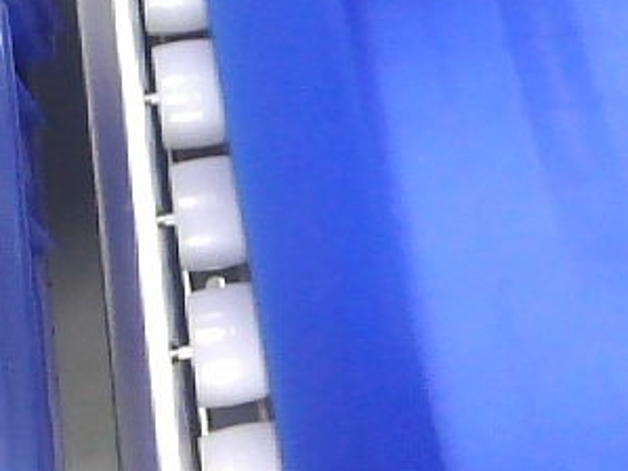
1. What distance separates the point at <557, 356> from the camera? In centimeters, please.
26.6 cm
2. Given the point at <314, 413> and the point at <427, 41>, return the one closer to the camera.
the point at <314, 413>
3. Which is further off, the point at <347, 106> or the point at <620, 152>?
the point at <620, 152>
